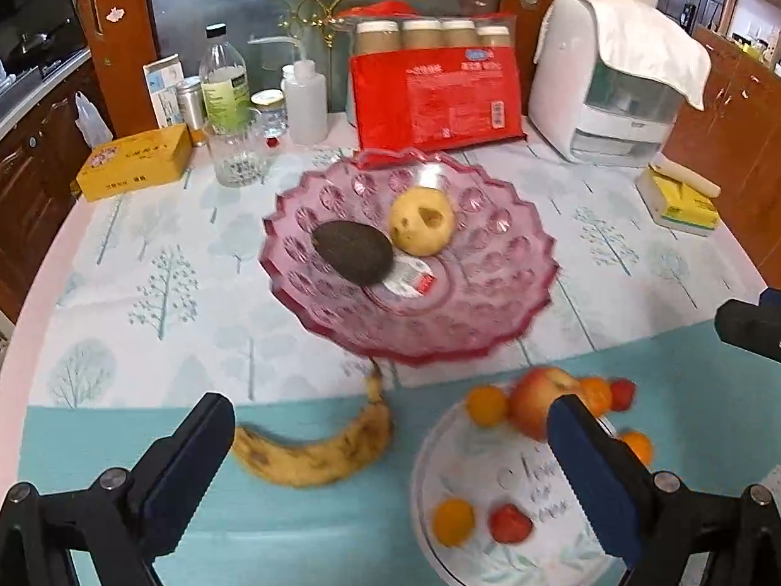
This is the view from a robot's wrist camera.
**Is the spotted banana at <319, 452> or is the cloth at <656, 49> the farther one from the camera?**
cloth

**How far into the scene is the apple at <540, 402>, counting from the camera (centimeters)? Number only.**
26.5

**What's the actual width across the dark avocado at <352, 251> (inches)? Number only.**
2.1

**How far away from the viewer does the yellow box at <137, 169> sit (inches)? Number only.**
18.3

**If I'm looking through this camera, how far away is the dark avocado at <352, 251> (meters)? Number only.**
0.353

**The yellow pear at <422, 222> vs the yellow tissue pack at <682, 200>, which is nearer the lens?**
yellow pear

